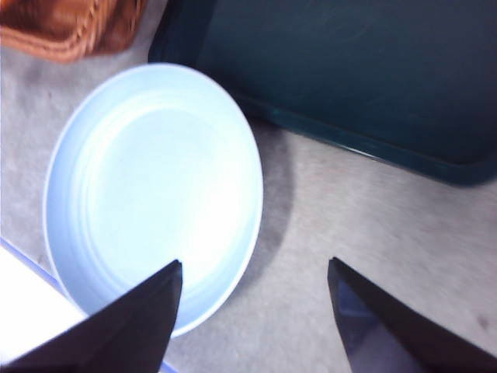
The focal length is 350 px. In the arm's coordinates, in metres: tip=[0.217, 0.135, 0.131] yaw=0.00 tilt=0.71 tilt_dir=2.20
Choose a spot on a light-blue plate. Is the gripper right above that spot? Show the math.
Light-blue plate: at (154, 179)
Where the gripper would land: (333, 262)
Gap right in the image ≈ -0.136 m
Gap up in the image ≈ 0.061 m
Image right, in the arm's axes = (cos(yaw), sin(yaw)) = (cos(0.00), sin(0.00)) = (1.000, 0.000)
Image up, in the arm's axes = (-sin(yaw), cos(yaw)) = (0.000, 1.000)
Move = gap right × image right + gap up × image up = -0.136 × (1.000, 0.000) + 0.061 × (0.000, 1.000) = (-0.136, 0.061) m
New position = tip + move = (0.217, 0.135) + (-0.136, 0.061) = (0.081, 0.196) m
Distance to move = √((-0.136)² + 0.061²) = 0.149 m
Lined up (within 0.02 m)? 0.149 ≥ 0.02, so no
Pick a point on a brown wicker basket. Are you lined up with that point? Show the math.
Brown wicker basket: at (56, 30)
Where the gripper would land: (333, 262)
Gap right in the image ≈ -0.252 m
Gap up in the image ≈ 0.212 m
Image right, in the arm's axes = (cos(yaw), sin(yaw)) = (cos(0.00), sin(0.00)) = (1.000, 0.000)
Image up, in the arm's axes = (-sin(yaw), cos(yaw)) = (0.000, 1.000)
Move = gap right × image right + gap up × image up = -0.252 × (1.000, 0.000) + 0.212 × (0.000, 1.000) = (-0.252, 0.212) m
New position = tip + move = (0.217, 0.135) + (-0.252, 0.212) = (-0.035, 0.347) m
Distance to move = √((-0.252)² + 0.212²) = 0.329 m
Lined up (within 0.02 m)? 0.329 ≥ 0.02, so no
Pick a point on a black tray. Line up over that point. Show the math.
Black tray: at (387, 81)
Where the gripper would land: (333, 262)
Gap right in the image ≈ 0.038 m
Gap up in the image ≈ 0.110 m
Image right, in the arm's axes = (cos(yaw), sin(yaw)) = (cos(0.00), sin(0.00)) = (1.000, 0.000)
Image up, in the arm's axes = (-sin(yaw), cos(yaw)) = (0.000, 1.000)
Move = gap right × image right + gap up × image up = 0.038 × (1.000, 0.000) + 0.110 × (0.000, 1.000) = (0.038, 0.110) m
New position = tip + move = (0.217, 0.135) + (0.038, 0.110) = (0.255, 0.245) m
Distance to move = √(0.038² + 0.110²) = 0.116 m
Lined up before moving (within 0.02 m)? 0.116 ≥ 0.02, so no
